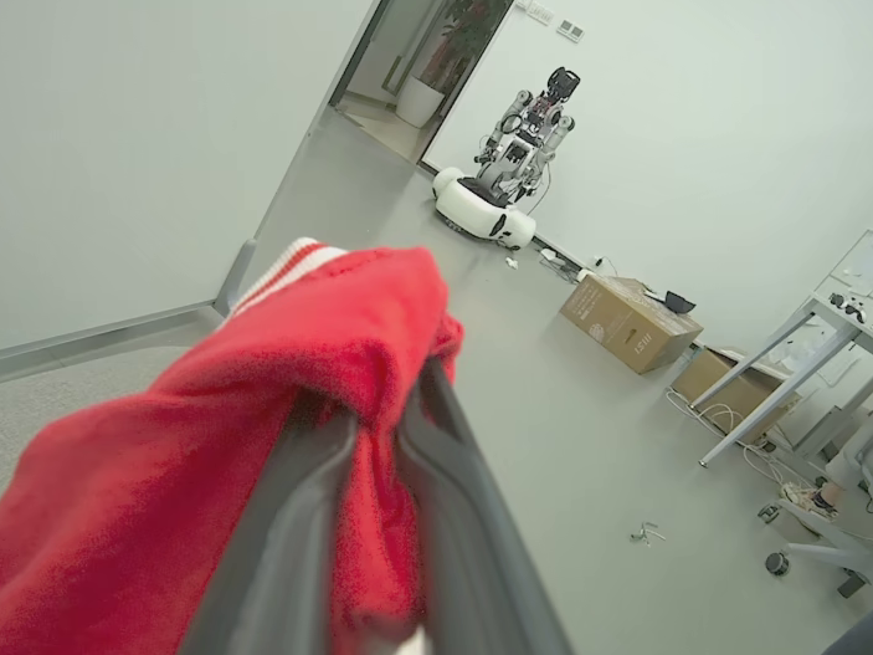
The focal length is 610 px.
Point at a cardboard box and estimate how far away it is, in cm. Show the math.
Location: (646, 334)
Edge pixels: (608, 350), (647, 298)
Apparent size = sqrt((647 - 608)^2 + (350 - 298)^2) = 65 px
Actual size: about 31.3 cm
Depth = focal length * actual size / apparent size = 610 * 31.3 / 65 = 293.7 cm
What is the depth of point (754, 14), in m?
3.021
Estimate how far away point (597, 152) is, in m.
3.482
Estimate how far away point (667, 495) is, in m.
2.046
